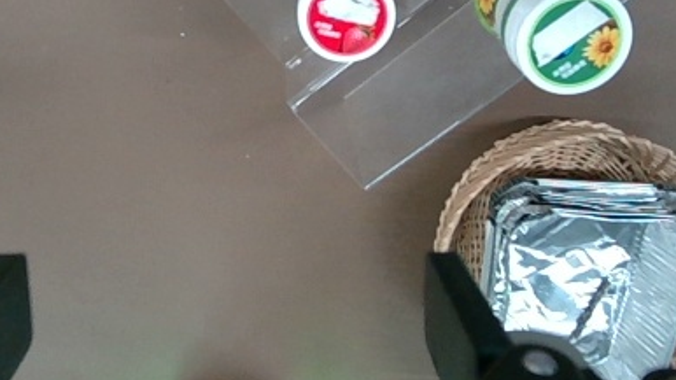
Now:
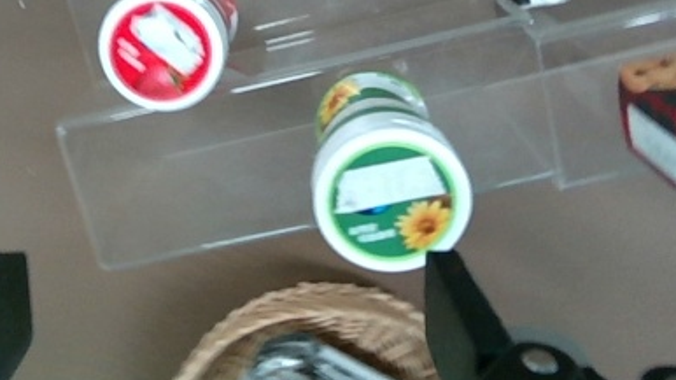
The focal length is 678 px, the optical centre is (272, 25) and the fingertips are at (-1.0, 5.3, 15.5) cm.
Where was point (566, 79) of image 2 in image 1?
out of view
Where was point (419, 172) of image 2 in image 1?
[585, 13]
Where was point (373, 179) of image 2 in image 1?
[555, 32]
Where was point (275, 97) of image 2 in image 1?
[427, 13]
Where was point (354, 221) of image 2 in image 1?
[554, 66]
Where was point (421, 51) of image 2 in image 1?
out of view
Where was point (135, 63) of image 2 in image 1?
[333, 34]
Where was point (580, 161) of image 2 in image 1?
out of view
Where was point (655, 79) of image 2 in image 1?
out of view
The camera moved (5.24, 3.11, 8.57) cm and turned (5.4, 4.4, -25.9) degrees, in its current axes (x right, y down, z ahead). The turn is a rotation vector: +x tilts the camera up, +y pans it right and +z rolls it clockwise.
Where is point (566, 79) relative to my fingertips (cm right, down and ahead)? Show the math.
Match in image 1: out of view, so can't triangulate
Depth by eye ≈ 30.8 cm
Right of the camera ≈ 13.5 cm
Down from the camera ≈ 2.5 cm
Offset = (right, down, depth) - fingertips = (13.5, 2.5, 30.8) - (-1.0, 5.3, 15.5) = (14.5, -2.8, 15.3) cm
If I closed now, would that point be between the fingertips? no
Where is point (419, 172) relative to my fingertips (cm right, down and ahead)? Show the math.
Match in image 1: (585, 13)
Lens distortion: small
With the camera's turn undone = (585, 13) rotated by (-5.4, -4.4, 25.9) degrees = (489, 198)
Shift in x = 489 - 419 = 70 px
Pixels from centre = 489 - 272 = 217 px
Depth = (focal length · move right - pixels from centre · move ahead) / shift = (678 · 5.24 - 217 · 8.57) / 70 = (3552.72 - 1859.69) / 70 = 1693.03 / 70 = 24.2 cm
Right of the camera = (x - centre x) · depth / focal length = (419 - 272) · 24.2 / 678 = 5.2 cm
Down from the camera = (y - centre y) · depth / focal length = (172 - 25) · 24.2 / 678 = 5.2 cm
Offset = (right, down, depth) - fingertips = (5.2, 5.2, 24.2) - (-1.0, 5.3, 15.5) = (6.2, -0.1, 8.7) cm
If I closed now, would that point be between the fingertips? no
